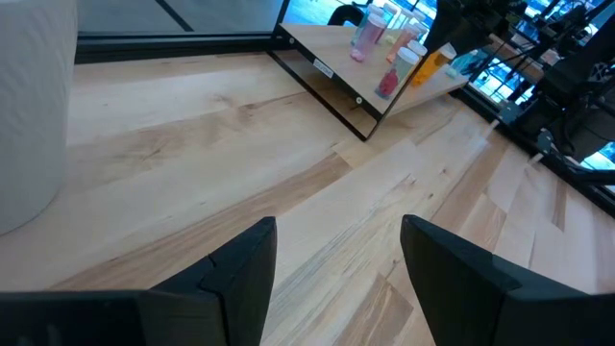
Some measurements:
Which of the small bottle at (406,59) and the white plant pot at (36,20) is closer to the fingertips? Use a full sentence. -> Weighing the white plant pot against the small bottle at (406,59), the one closer to the hand is the white plant pot.
